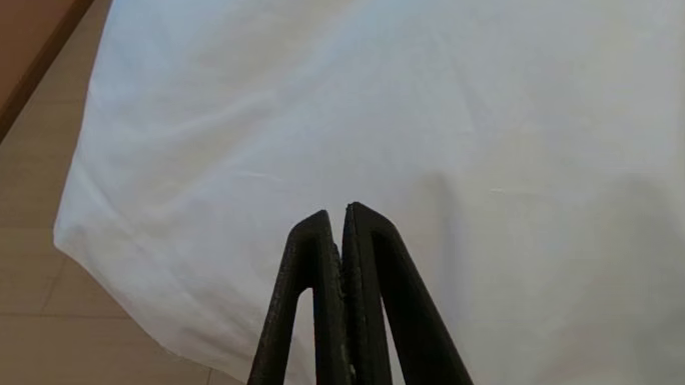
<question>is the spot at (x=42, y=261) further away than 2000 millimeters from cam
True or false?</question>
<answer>false</answer>
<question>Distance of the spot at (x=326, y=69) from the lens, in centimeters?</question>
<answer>approx. 28.9 centimeters</answer>
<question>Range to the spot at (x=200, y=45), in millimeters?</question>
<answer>approx. 323 millimeters</answer>
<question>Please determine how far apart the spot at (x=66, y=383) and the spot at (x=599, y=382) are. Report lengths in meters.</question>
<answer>approx. 0.779 meters</answer>
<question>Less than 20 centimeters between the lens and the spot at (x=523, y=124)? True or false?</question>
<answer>false</answer>
